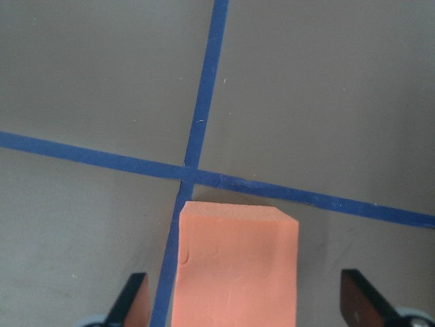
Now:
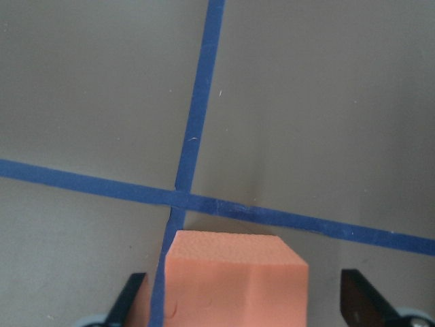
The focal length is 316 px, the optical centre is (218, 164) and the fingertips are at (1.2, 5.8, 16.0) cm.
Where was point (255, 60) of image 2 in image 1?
[256, 52]
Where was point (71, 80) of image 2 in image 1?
[93, 68]
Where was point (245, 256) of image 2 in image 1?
[245, 216]
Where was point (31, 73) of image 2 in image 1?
[57, 62]
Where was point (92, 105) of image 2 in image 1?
[111, 90]
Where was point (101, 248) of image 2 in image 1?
[119, 216]
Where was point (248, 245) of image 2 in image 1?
[248, 210]
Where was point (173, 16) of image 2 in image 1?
[182, 12]
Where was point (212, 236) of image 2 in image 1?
[217, 205]
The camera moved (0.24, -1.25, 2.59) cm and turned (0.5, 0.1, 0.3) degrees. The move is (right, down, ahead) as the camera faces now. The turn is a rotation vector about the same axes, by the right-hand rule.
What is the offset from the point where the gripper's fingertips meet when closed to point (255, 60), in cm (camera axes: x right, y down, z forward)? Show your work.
Match in image 1: (256, 52)
Lens distortion: small
Corrected for the turn = (256, 52) rotated by (-0.5, -0.1, -0.3) degrees = (255, 55)
Disparity in y = 55 - 60 = -5 px, too small to triangulate
Estimated depth: about 19.5 cm
Right of the camera = (x - centre x) * depth / focal length = (255 - 218) * 19.5 / 316 = 2.3 cm
Down from the camera = (y - centre y) * depth / focal length = (60 - 164) * 19.5 / 316 = -6.4 cm
Offset = (right, down, depth) - fingertips = (2.3, -6.4, 19.5) - (1.2, 5.8, 16.0) = (1.1, -12.2, 3.5) cm
Between the fingers? no
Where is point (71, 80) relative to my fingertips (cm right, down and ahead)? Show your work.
Match in image 1: (93, 68)
Lens distortion: small
Corrected for the turn = (93, 68) rotated by (-0.5, -0.1, -0.3) degrees = (92, 72)
Disparity in x = 92 - 71 = 21 px
Pixels from centre = 92 - 218 = -126 px
Depth = (focal length * move right - pixels from centre * move ahead) / disparity = (316 * 0.24 - (-126) * 2.59) / 21 = (75.84 - (-326.34)) / 21 = 402.18 / 21 = 19.2 cm
Right of the camera = (x - centre x) * depth / focal length = (71 - 218) * 19.2 / 316 = -8.9 cm
Down from the camera = (y - centre y) * depth / focal length = (80 - 164) * 19.2 / 316 = -5.1 cm
Offset = (right, down, depth) - fingertips = (-8.9, -5.1, 19.2) - (1.2, 5.8, 16.0) = (-10.1, -10.9, 3.2) cm
Between the fingers? no
